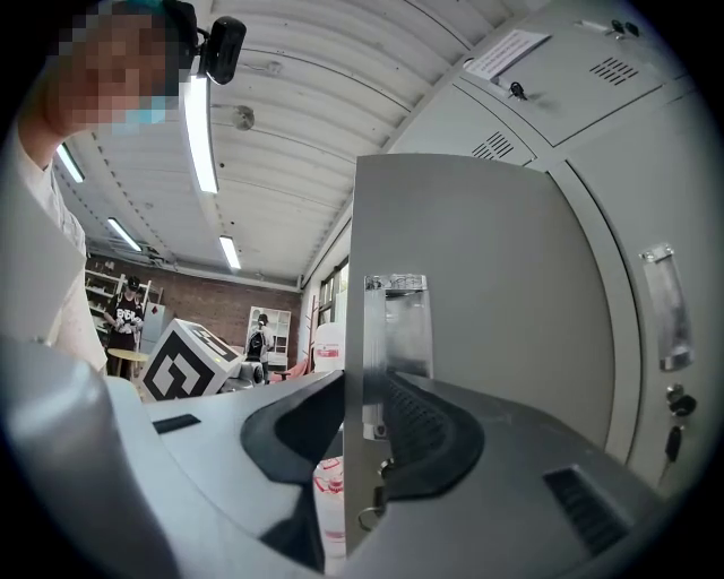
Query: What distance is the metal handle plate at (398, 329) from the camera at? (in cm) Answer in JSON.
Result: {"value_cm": 11.1}
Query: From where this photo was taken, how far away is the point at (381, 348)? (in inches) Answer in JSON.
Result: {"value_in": 4.3}
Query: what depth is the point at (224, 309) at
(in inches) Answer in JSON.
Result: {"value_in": 148.9}
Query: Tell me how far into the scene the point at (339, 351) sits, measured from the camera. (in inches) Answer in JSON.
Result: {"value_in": 50.9}
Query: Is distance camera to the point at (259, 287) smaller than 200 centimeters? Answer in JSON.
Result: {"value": false}
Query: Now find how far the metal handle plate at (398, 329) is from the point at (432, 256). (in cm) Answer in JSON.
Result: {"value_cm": 5.8}
